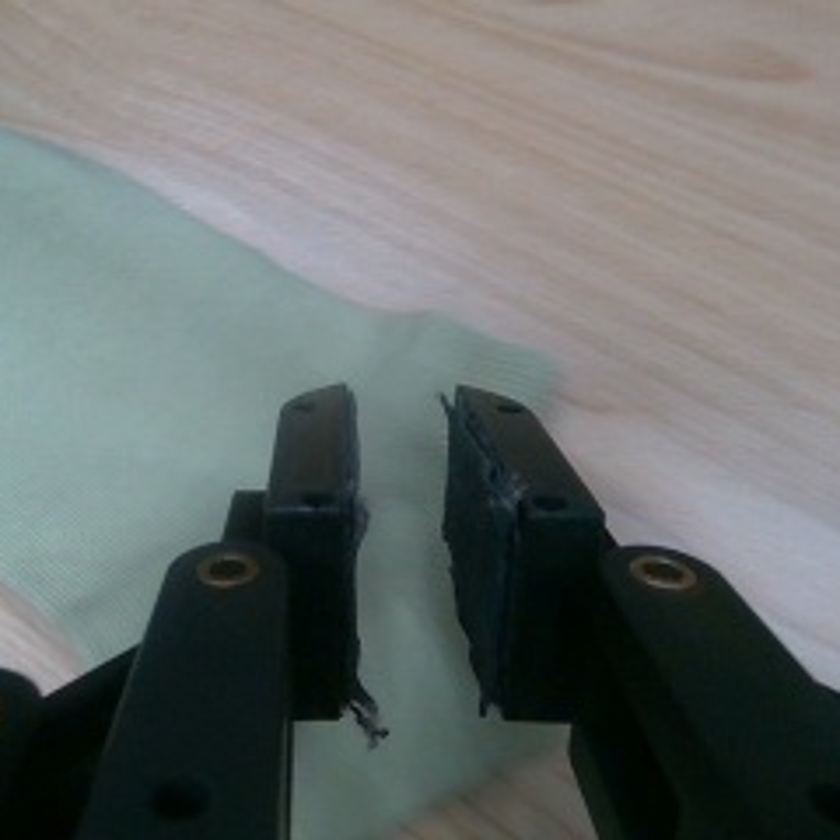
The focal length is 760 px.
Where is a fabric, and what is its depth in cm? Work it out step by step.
Position in the image: (43, 348)
Edge pixels: (14, 587), (284, 269)
Span in pixels = sqrt((284 - 14)^2 + (587 - 269)^2) = 417 px
Actual span ≈ 7.8 cm
Depth = focal length * actual span / span in pixels = 760 * 7.8 / 417 = 14.2 cm
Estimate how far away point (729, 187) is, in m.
0.16
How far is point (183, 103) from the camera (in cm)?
17.0
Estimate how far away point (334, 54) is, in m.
0.17
